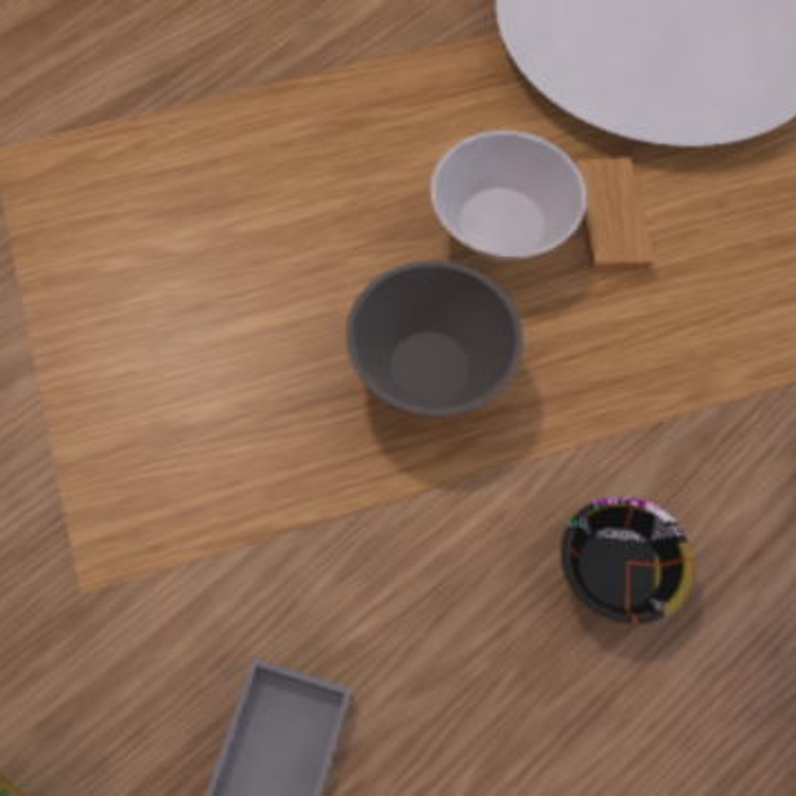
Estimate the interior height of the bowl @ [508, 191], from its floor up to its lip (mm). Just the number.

27

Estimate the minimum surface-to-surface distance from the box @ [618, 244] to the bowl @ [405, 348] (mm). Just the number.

70

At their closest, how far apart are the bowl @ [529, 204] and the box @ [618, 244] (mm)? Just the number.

15

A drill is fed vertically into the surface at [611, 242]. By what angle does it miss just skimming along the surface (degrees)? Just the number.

90

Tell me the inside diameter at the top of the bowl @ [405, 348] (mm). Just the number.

80

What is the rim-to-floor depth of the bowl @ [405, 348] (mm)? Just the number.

33

